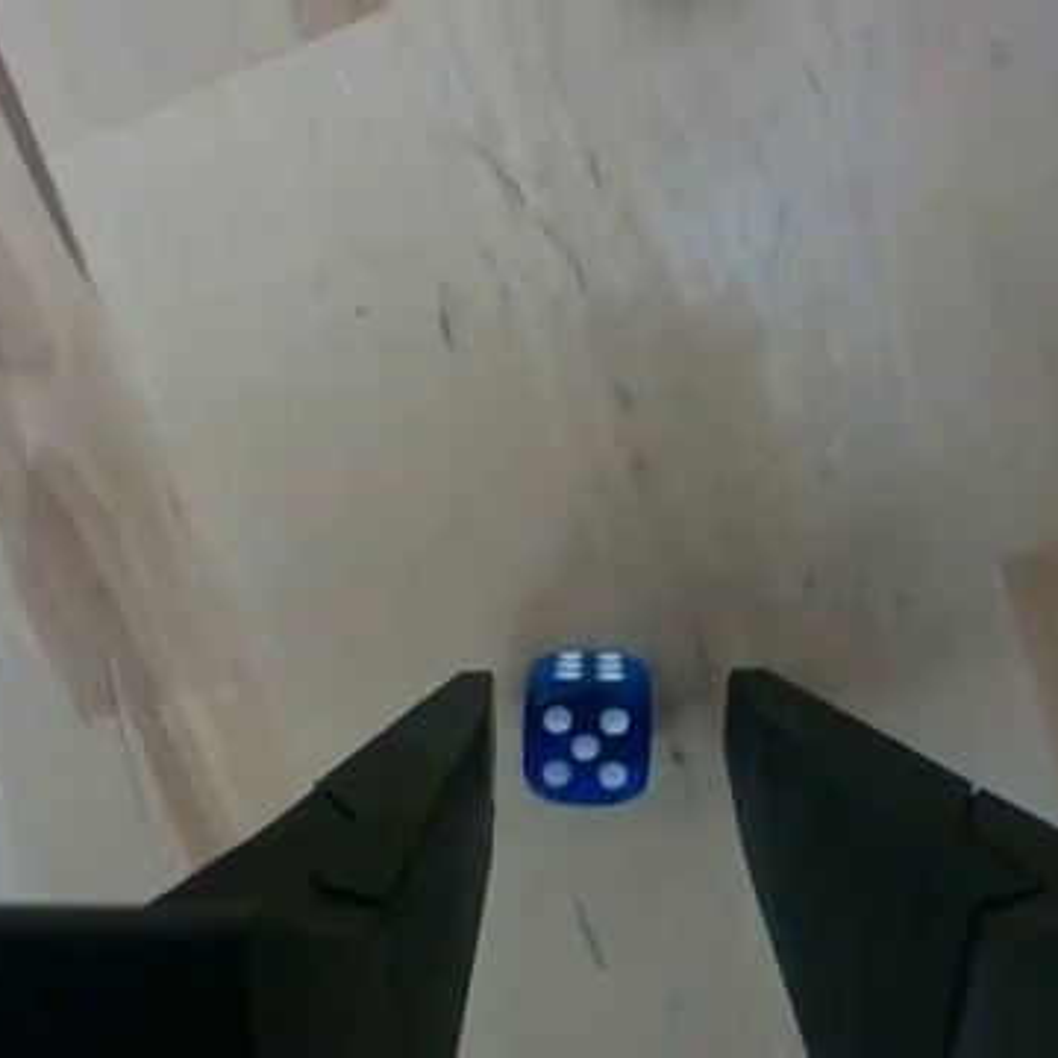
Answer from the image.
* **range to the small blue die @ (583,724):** 0.11 m
